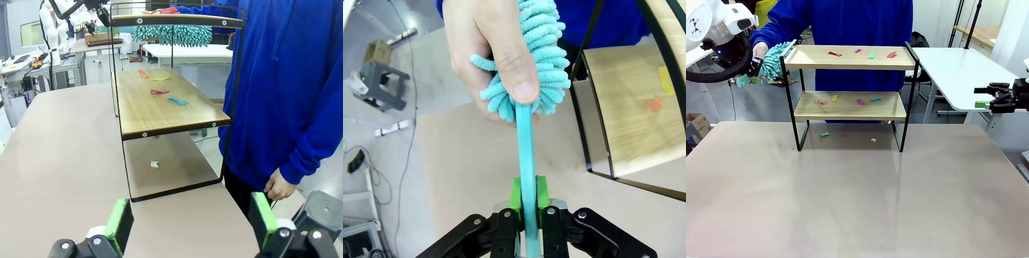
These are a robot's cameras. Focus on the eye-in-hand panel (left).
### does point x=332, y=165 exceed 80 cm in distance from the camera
Yes

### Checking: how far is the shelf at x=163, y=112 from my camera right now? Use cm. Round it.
43 cm from the camera.

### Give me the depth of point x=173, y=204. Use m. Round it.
Approximately 0.44 m.

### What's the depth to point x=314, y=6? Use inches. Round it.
That's 12 in.

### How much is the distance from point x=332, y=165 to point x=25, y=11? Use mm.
They're about 6518 mm apart.

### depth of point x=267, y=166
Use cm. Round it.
Roughly 54 cm from the viewpoint.

